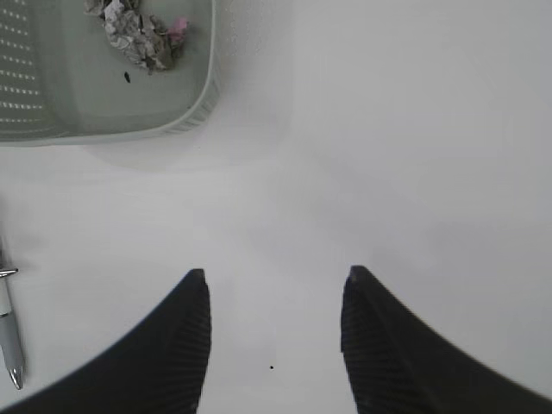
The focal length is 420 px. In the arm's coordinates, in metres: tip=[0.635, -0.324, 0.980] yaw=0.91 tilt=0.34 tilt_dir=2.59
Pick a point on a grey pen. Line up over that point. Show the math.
Grey pen: at (10, 342)
Where the gripper would land: (278, 203)
Offset right in the image ≈ -0.191 m
Offset up in the image ≈ -0.099 m
Image right, in the arm's axes = (cos(yaw), sin(yaw)) = (cos(0.91), sin(0.91)) = (0.614, 0.790)
Image up, in the arm's axes = (-sin(yaw), cos(yaw)) = (-0.790, 0.614)
Move = offset right · image right + offset up · image up = -0.191 · (0.614, 0.790) + (-0.099) · (-0.790, 0.614) = (-0.039, -0.212) m
Target = tip + move = (0.635, -0.324) + (-0.039, -0.212) = (0.596, -0.536) m
Length of the move = √((-0.039)² + (-0.212)²) = 0.216 m
Lined up before moving (within 0.02 m)? 0.216 ≥ 0.02, so no
